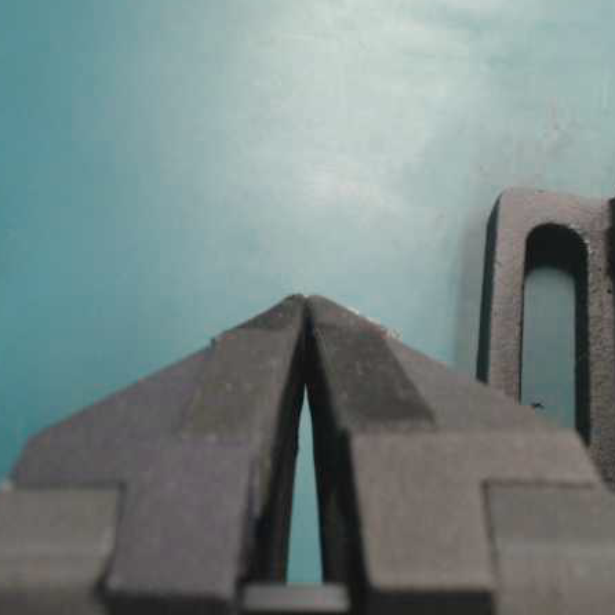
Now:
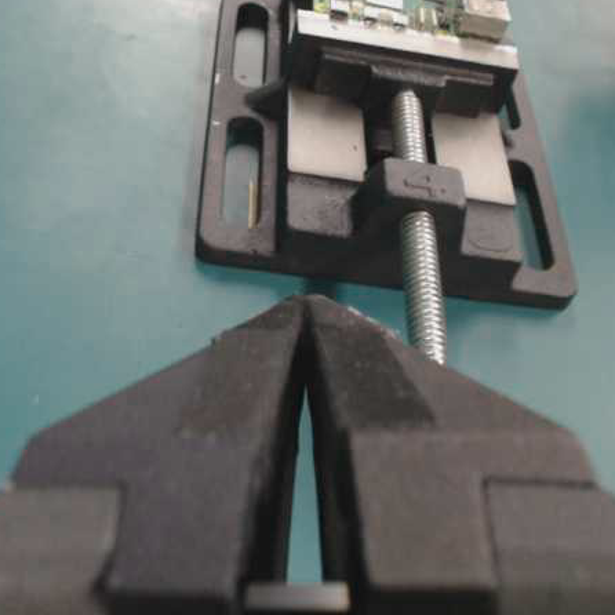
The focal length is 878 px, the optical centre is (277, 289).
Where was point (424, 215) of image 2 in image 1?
out of view
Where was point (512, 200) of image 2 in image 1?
out of view
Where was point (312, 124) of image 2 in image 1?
out of view
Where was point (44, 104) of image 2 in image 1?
hidden
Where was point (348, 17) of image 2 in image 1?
out of view
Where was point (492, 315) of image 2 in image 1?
out of view
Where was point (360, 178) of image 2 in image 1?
out of view
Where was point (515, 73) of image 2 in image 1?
out of view
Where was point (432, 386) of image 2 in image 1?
on the gripper
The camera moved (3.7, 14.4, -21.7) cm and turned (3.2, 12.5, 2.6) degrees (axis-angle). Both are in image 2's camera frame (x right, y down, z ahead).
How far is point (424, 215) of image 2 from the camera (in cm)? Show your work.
In image 1: out of view, so can't triangulate
Depth ≈ 32.9 cm
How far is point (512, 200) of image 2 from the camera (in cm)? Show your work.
In image 1: out of view, so can't triangulate
Depth ≈ 37.6 cm
